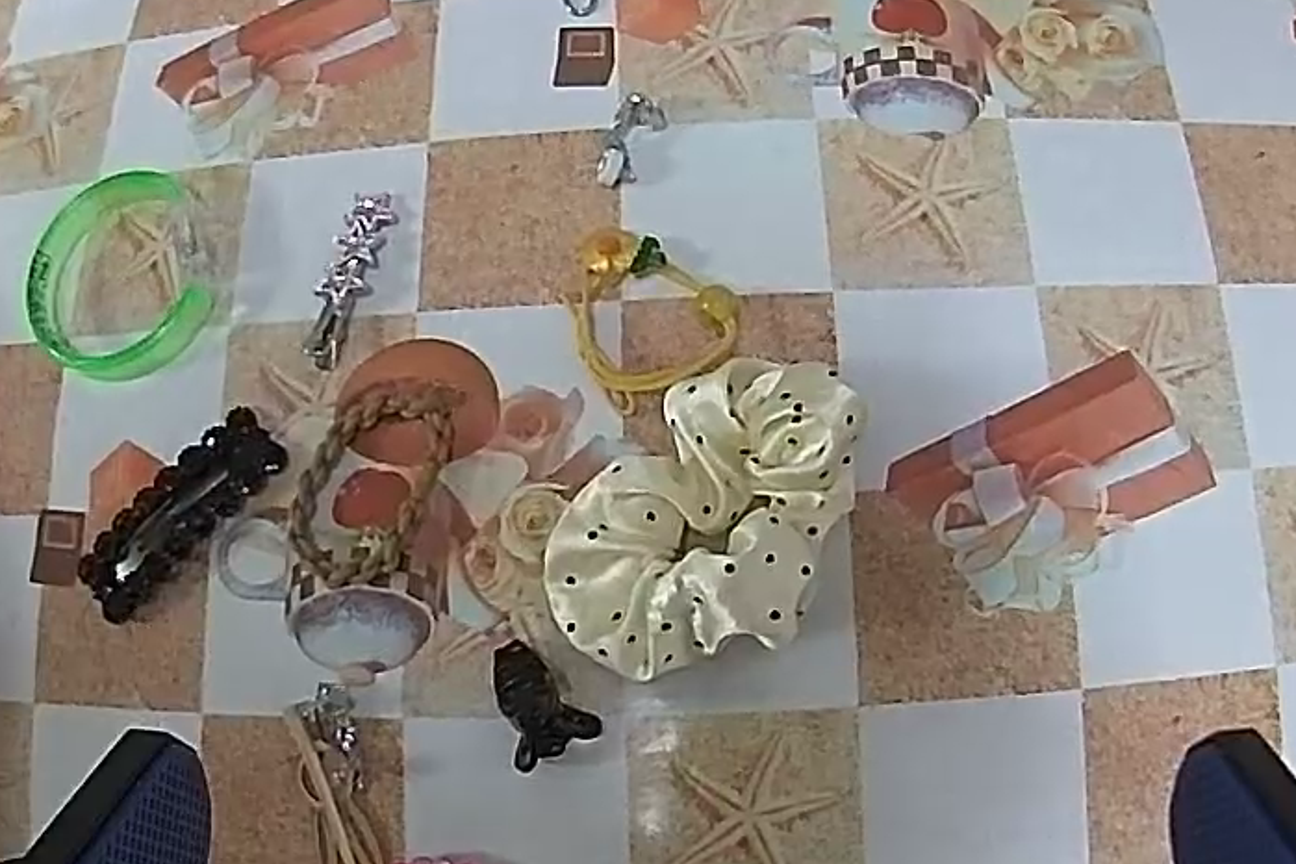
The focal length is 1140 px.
If the photo were rotated 180 degrees, would the scrunchie be to the left or right of the black hair clip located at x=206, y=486?
left
Pulling the black hair clip toward the side edge of the photo it's closest to: left or right?
left
